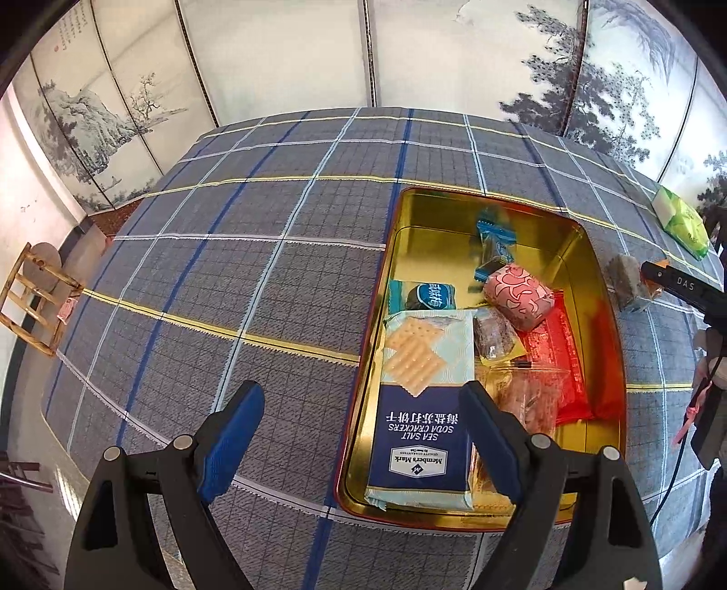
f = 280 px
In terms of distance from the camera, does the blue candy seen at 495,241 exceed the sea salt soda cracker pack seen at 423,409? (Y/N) Y
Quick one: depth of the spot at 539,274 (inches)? Estimated at 8.7 inches.
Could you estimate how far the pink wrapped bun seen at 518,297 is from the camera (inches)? It's roughly 6.7 inches from the lens.
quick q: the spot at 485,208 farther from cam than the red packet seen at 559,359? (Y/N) Y
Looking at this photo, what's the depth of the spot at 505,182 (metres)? Depth: 0.297 metres.
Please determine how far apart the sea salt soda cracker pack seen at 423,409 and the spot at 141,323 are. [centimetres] Roughly 28.7 centimetres.
